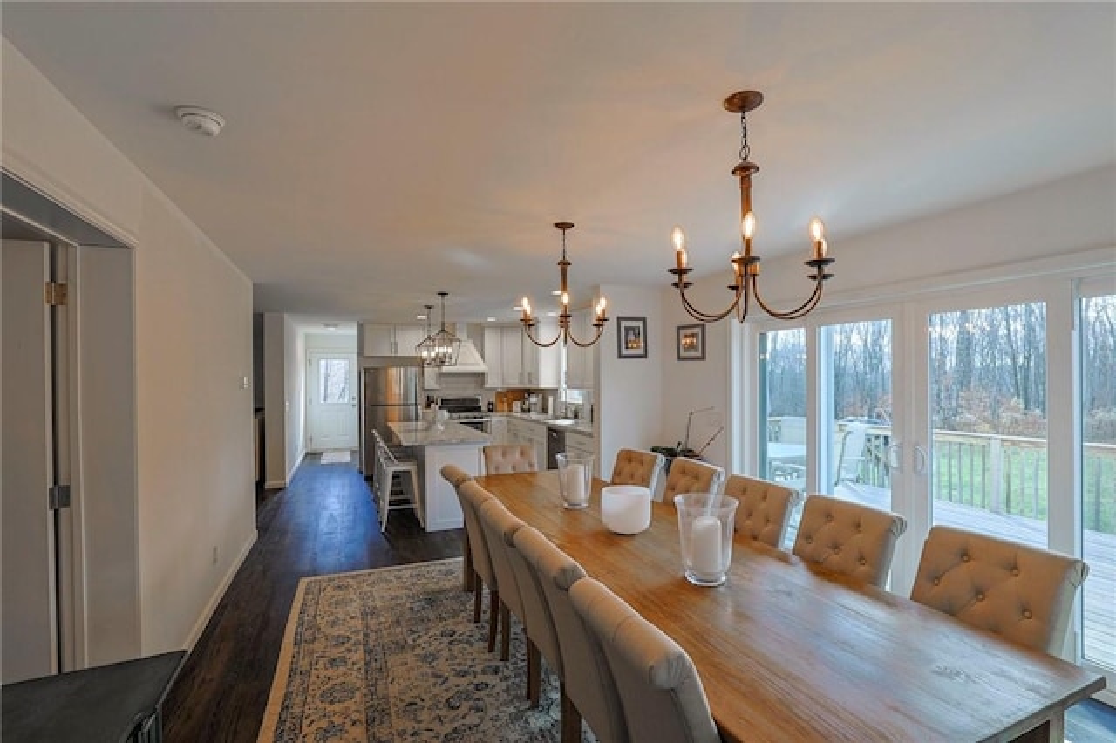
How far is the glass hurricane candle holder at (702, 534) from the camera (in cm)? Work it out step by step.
Edges: (706, 493), (706, 587)
Real size ≈ 32.2 cm
Size in the image = 587 - 493 = 94 px
Focal length ≈ 530 px
Depth = focal length * real size / size in the image = 530 * 32.2 / 94 = 181.6 cm
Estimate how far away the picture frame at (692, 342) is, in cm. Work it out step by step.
Edges: (690, 324), (690, 361)
Real size ≈ 34.7 cm
Size in the image = 361 - 324 = 37 px
Depth = focal length * real size / size in the image = 530 * 34.7 / 37 = 497.1 cm
